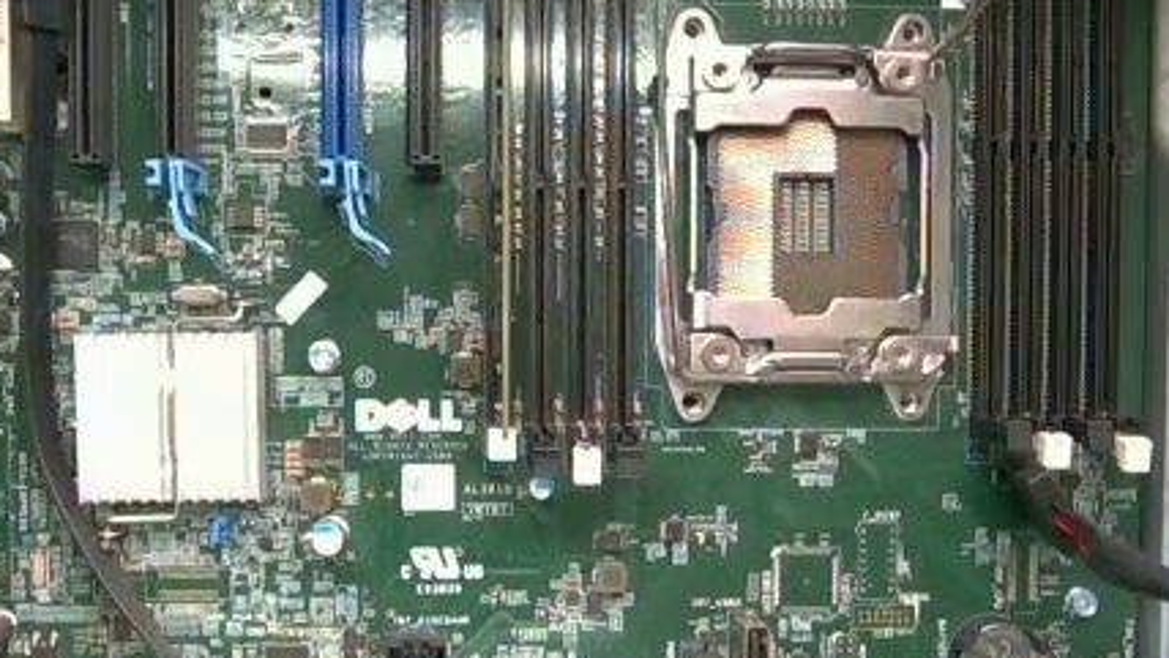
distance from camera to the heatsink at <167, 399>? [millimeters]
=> 261
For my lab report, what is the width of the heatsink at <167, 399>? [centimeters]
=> 4.5
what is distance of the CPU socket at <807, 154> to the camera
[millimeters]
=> 270
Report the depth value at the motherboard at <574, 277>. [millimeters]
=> 266
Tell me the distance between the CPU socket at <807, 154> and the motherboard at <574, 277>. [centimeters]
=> 6.7
